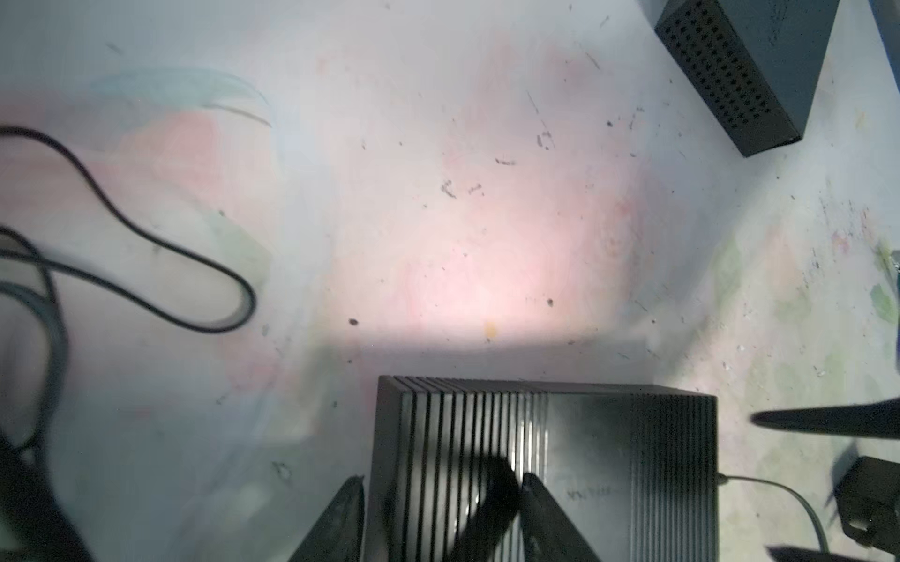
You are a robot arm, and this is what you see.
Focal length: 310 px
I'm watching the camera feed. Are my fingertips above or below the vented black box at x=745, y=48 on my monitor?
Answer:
below
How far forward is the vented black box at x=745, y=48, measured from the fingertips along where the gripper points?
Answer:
141 mm
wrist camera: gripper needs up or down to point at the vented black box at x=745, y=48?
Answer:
up
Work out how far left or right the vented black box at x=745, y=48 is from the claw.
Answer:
right by 163 mm
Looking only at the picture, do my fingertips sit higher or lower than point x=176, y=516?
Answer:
higher
